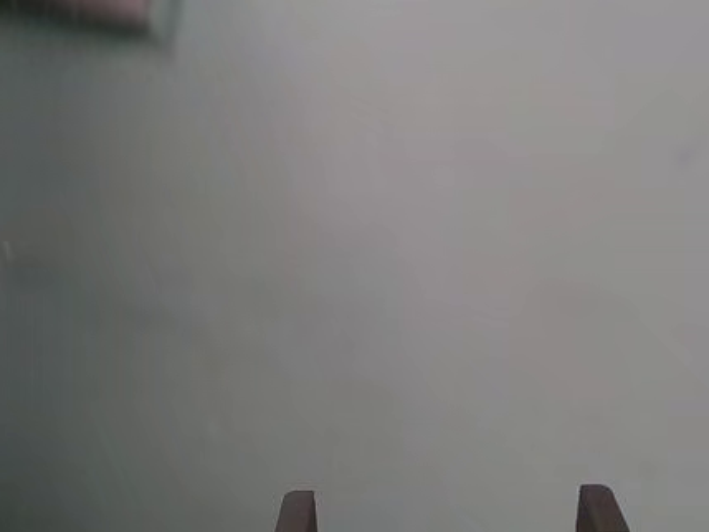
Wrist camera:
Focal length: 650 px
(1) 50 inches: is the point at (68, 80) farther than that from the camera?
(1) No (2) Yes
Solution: 1
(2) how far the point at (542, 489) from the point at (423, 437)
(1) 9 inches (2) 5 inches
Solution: 2
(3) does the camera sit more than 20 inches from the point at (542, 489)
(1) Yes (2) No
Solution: 1
